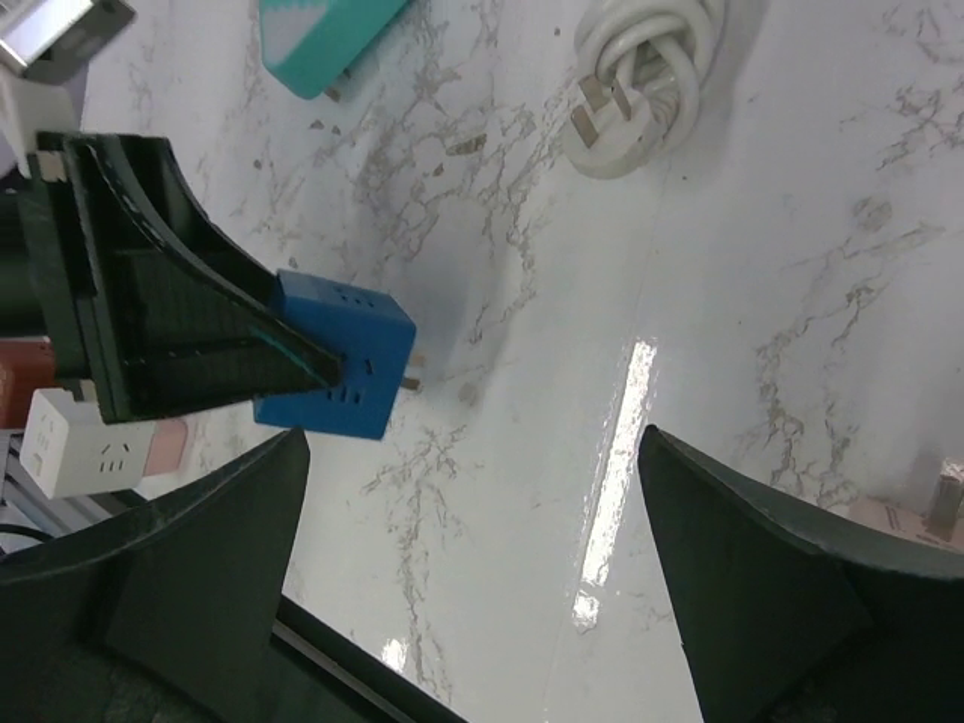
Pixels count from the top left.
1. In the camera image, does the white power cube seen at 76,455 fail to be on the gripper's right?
Yes.
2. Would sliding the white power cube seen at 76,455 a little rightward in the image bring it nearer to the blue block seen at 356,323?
Yes.
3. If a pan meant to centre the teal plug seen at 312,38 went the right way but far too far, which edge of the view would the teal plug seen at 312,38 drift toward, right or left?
Right.
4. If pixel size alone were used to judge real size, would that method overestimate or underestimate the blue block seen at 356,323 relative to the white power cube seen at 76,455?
Overestimate.
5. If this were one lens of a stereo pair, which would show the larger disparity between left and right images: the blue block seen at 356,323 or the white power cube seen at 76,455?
The blue block.
